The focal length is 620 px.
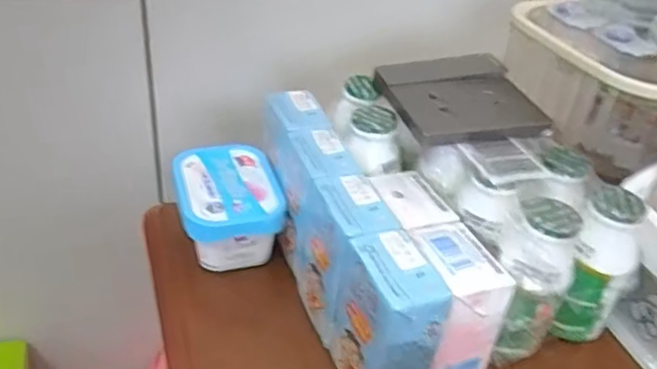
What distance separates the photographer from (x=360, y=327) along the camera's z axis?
0.30m

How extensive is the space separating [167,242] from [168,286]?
3.6cm

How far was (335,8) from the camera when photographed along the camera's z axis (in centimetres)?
57.1

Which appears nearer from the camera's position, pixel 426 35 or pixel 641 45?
pixel 641 45

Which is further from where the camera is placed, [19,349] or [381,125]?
[19,349]

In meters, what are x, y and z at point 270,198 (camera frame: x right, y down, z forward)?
(-0.036, 0.009, 0.386)

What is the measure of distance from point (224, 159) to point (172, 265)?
3.08 inches

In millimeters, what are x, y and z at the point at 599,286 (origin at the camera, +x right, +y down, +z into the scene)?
(152, 57, 346)

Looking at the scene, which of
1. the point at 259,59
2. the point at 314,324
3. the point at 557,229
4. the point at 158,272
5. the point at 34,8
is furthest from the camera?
the point at 259,59

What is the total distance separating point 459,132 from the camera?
369 millimetres

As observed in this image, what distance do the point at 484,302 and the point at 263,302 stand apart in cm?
14.1

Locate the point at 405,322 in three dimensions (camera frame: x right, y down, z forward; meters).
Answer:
(0.034, 0.061, 0.272)

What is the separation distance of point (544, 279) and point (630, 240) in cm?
6.9

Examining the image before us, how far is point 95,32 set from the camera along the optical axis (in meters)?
0.53

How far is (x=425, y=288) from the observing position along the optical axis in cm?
28.0

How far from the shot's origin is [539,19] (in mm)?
447

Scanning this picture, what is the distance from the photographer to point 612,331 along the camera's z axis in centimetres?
37.9

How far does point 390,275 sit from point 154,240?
19.7cm

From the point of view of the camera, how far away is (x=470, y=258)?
1.040 ft

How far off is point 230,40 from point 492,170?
1.053ft

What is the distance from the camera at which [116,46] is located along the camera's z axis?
0.55m

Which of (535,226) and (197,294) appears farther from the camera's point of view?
(197,294)

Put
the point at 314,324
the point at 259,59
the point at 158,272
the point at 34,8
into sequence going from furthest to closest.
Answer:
1. the point at 259,59
2. the point at 34,8
3. the point at 158,272
4. the point at 314,324
